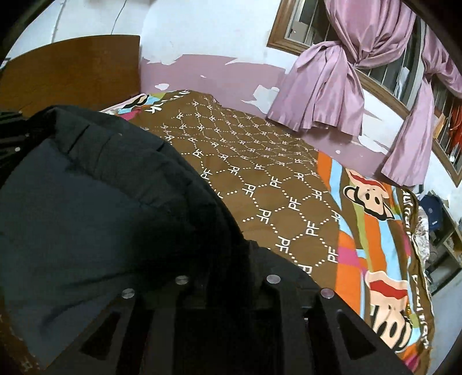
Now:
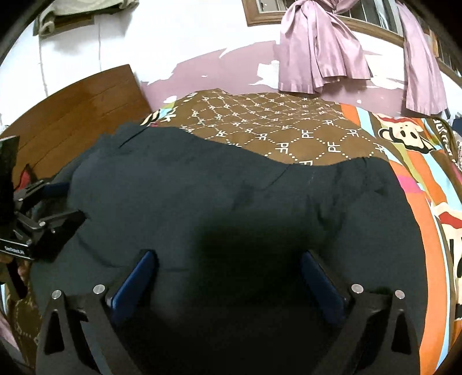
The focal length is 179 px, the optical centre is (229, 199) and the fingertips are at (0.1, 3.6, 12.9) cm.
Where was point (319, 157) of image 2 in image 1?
[278, 210]
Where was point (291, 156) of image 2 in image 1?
[253, 201]
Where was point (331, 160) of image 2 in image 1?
[287, 216]
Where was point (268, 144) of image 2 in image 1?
[237, 181]
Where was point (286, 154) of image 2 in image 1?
[250, 198]
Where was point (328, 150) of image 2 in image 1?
[288, 206]
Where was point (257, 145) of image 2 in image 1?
[226, 179]
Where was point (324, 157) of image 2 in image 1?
[282, 212]
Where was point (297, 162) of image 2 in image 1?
[257, 208]
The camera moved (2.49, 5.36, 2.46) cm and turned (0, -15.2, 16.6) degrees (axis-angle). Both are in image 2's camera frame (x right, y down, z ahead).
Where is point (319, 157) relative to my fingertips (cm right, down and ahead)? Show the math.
Same point in image 1: (278, 210)
Lens distortion: too large to triangulate
Depth by eye ≈ 27.3 cm
Right of the camera ≈ 15.3 cm
Down from the camera ≈ -7.3 cm
From the fingertips = (right, down, depth) − fingertips = (15.3, -7.3, 27.3) − (0.1, 3.6, 12.9) = (15.2, -10.9, 14.4) cm
If I closed now, would that point be between the fingertips? no
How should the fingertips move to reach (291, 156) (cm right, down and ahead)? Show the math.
Same point in image 1: (253, 201)
Lens distortion: too large to triangulate
Depth by eye ≈ 29.8 cm
Right of the camera ≈ 10.9 cm
Down from the camera ≈ -7.7 cm
From the fingertips = (right, down, depth) − fingertips = (10.9, -7.7, 29.8) − (0.1, 3.6, 12.9) = (10.8, -11.3, 16.9) cm
If I closed now, would that point be between the fingertips? no
